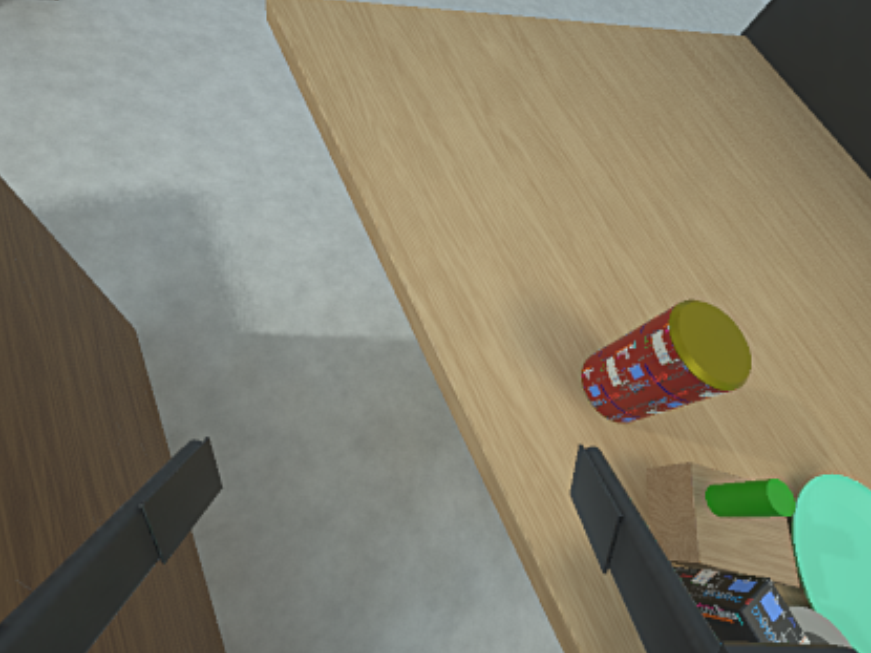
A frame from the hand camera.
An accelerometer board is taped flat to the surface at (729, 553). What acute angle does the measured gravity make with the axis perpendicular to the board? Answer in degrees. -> 0°
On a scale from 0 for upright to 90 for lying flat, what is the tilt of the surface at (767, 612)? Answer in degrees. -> 90°
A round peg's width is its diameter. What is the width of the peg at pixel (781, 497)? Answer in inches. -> 1 inch
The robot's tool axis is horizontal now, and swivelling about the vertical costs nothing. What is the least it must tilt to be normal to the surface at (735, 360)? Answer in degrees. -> 90°
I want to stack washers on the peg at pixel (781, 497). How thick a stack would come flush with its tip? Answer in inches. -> 2 inches
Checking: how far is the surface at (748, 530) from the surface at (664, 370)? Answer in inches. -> 6 inches
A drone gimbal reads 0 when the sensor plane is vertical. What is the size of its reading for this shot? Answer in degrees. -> 57°
